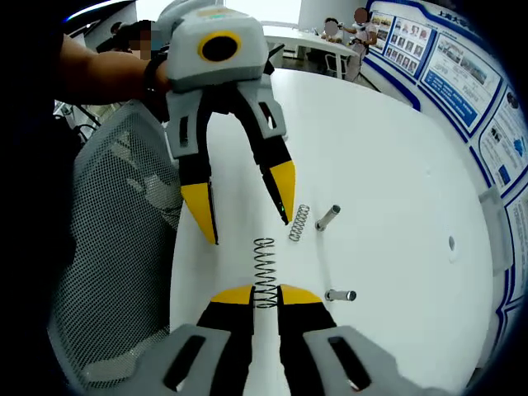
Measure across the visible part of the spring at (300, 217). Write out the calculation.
Real size ≈ 5.3 cm
Opposite edges: (293, 240), (305, 205)
Size in pixels = √((305 - 293)² + (240 - 205)²) = 37 px
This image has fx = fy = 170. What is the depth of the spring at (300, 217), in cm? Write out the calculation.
Depth = focal length × real size / size in pixels = 170 × 5.3 / 37 = 24.4 cm
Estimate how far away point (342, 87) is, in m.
0.493
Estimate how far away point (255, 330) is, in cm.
17.4
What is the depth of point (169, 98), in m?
0.107
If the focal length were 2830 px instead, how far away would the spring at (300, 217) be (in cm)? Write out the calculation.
Depth = focal length × real size / size in pixels = 2830 × 5.3 / 37 = 405.4 cm
